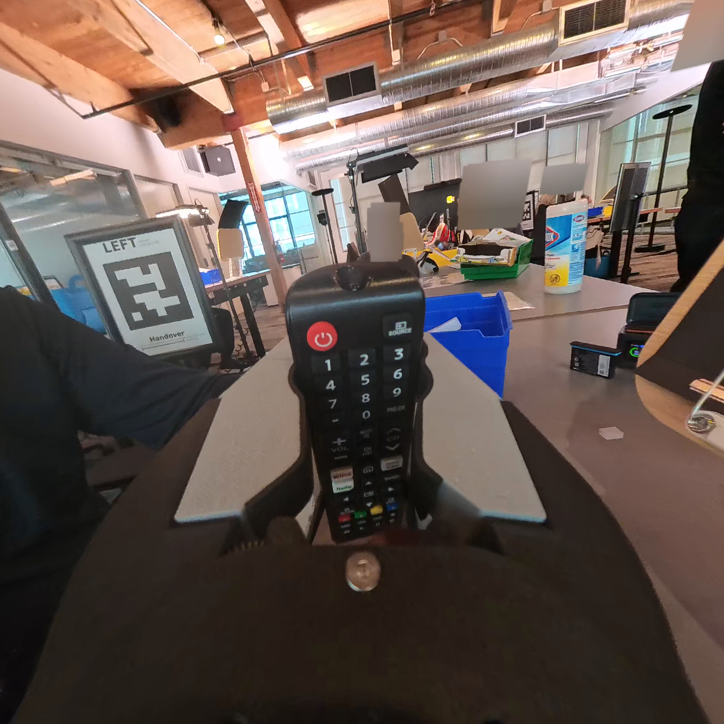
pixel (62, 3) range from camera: 2.619 metres
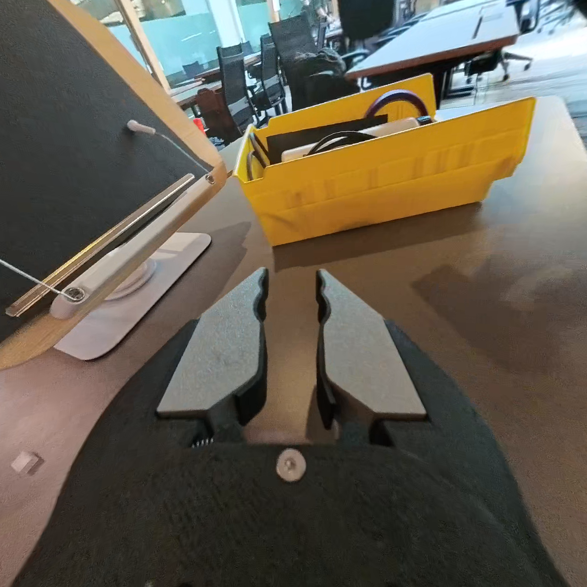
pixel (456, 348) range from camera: 0.185 metres
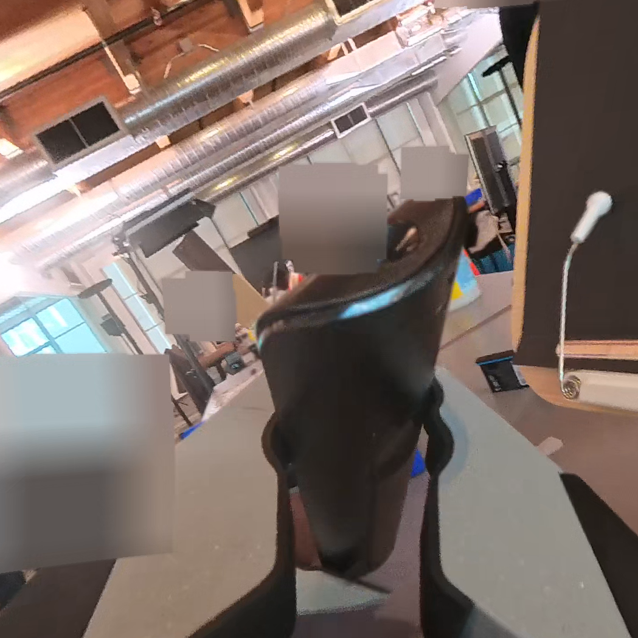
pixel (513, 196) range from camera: 2.060 metres
